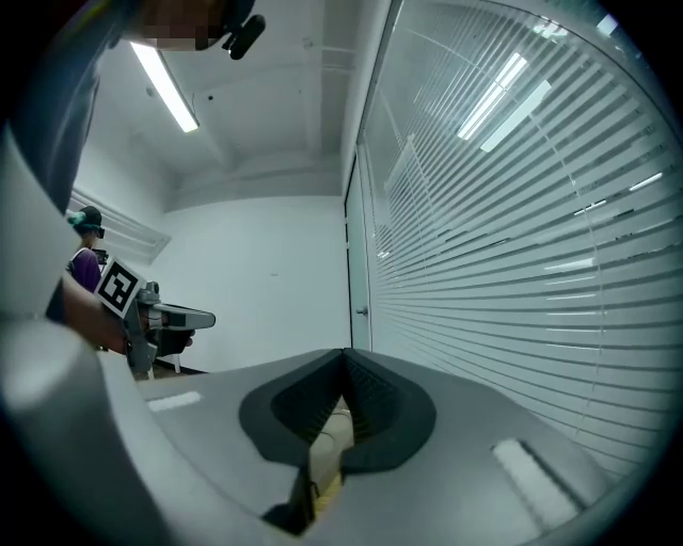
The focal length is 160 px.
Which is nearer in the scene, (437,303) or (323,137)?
(437,303)

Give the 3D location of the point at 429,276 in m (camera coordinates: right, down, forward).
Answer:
(0.249, 0.018, 0.439)

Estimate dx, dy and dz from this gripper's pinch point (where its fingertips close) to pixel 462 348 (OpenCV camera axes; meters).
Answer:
(0.277, 0.123, 0.191)

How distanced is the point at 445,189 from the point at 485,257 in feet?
0.672

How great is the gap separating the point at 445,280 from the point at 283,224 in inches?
76.70

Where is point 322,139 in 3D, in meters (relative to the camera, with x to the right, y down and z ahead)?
(-0.311, -1.949, 1.993)

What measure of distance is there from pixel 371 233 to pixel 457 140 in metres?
0.659

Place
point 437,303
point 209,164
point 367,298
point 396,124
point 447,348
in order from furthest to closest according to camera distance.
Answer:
1. point 209,164
2. point 367,298
3. point 396,124
4. point 437,303
5. point 447,348

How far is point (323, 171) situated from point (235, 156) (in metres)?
1.490

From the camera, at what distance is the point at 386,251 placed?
74.0 centimetres

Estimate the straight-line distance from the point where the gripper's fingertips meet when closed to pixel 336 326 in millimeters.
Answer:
1769

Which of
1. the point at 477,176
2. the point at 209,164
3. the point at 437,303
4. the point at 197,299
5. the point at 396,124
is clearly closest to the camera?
the point at 477,176

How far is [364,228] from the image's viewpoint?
100.5 cm

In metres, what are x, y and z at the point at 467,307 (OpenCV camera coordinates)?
(0.269, 0.081, 0.296)

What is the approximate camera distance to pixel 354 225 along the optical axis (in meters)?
1.422

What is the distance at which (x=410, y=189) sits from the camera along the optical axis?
1.681ft

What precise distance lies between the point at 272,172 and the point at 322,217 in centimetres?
110.4

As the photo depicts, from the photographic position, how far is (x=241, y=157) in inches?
80.78

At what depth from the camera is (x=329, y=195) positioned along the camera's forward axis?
6.753 feet

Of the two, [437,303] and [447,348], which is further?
[437,303]

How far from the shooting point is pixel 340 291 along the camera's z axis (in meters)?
1.846

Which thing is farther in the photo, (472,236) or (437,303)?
(437,303)

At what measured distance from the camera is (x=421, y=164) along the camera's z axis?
0.432 m

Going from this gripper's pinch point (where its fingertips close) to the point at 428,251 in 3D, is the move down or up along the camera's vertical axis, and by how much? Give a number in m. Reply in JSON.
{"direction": "up", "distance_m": 0.110}

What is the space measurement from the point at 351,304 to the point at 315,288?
45.2cm

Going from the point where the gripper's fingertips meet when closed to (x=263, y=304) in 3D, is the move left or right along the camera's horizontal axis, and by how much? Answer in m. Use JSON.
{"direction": "left", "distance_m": 0.924}

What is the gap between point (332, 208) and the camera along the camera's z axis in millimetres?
2017
